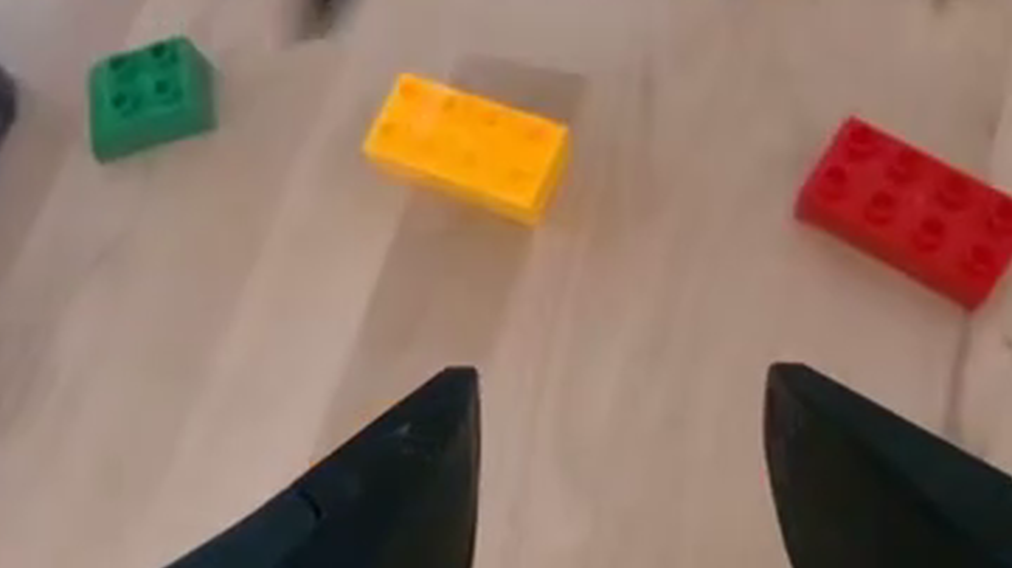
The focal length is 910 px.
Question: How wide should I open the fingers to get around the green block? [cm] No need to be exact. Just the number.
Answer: 5

